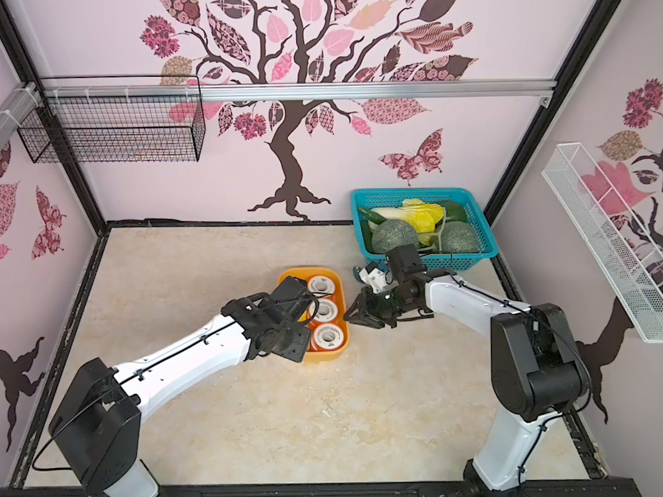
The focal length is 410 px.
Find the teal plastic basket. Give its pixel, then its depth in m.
(363, 198), 1.183 m
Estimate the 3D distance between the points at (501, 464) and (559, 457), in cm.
32.5
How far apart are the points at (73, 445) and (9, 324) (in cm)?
38.5
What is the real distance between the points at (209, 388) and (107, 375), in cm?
48.6
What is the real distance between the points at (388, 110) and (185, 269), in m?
0.678
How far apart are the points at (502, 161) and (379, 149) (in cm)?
34.7
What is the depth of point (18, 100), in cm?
84.5
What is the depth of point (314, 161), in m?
1.134
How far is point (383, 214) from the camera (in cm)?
114.9
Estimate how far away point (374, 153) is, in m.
1.113
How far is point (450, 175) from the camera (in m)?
1.171
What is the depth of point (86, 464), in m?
0.440
